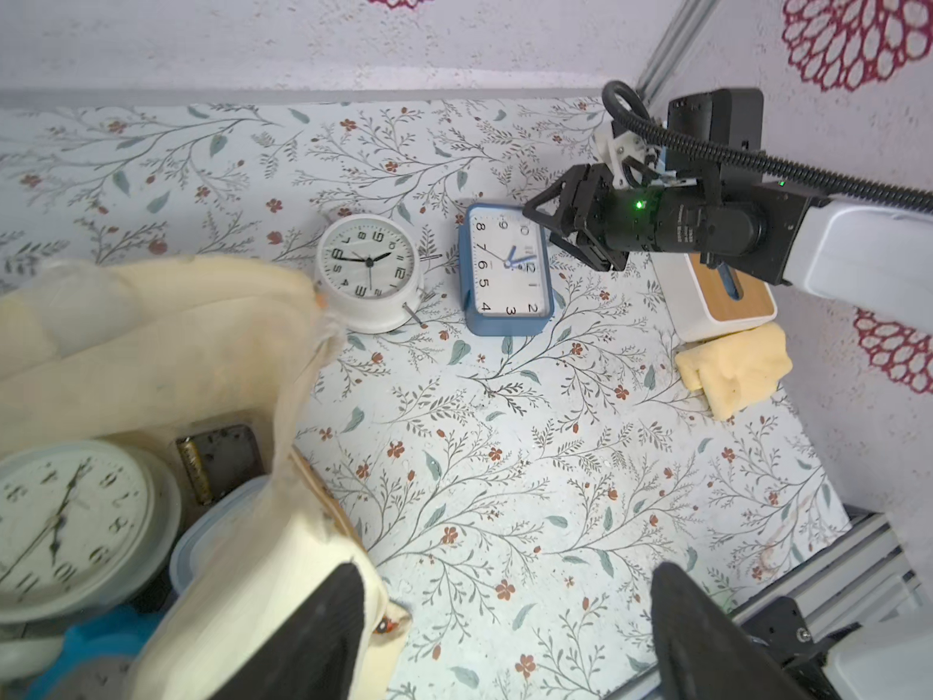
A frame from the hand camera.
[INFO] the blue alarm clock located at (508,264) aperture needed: 10.7 centimeters
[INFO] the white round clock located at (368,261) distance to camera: 41.0 centimeters
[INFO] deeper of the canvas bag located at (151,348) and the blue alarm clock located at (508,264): the blue alarm clock
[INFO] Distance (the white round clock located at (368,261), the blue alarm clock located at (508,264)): 15.3 centimeters
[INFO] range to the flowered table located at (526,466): 43.4 centimeters
